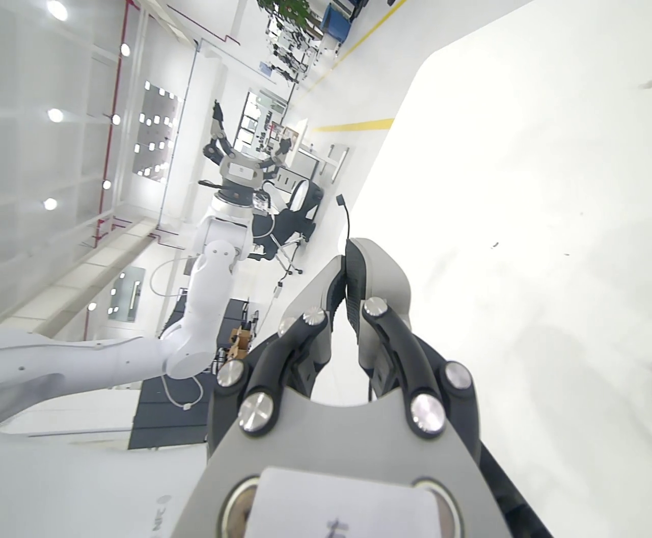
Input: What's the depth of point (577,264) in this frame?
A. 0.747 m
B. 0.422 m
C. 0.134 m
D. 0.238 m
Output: D. 0.238 m
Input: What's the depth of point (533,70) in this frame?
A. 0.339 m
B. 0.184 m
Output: A. 0.339 m
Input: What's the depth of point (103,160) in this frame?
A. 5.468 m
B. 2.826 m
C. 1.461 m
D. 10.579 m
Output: A. 5.468 m
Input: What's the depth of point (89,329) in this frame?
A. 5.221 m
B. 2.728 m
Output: A. 5.221 m
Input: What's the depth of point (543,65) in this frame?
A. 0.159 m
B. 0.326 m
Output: B. 0.326 m
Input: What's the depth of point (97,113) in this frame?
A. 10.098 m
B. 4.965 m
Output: B. 4.965 m
